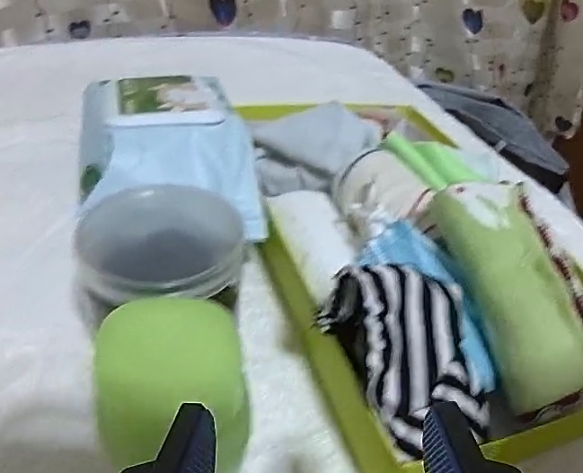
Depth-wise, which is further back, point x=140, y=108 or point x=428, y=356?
Point x=140, y=108
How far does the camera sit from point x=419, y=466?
About 17.3 centimetres
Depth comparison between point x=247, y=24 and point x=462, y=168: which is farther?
Point x=247, y=24
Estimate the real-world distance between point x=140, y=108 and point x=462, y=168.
About 17.9 centimetres
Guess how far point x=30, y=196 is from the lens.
About 32.6 centimetres
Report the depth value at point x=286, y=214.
About 29.3 centimetres
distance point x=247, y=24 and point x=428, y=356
About 69.7 centimetres
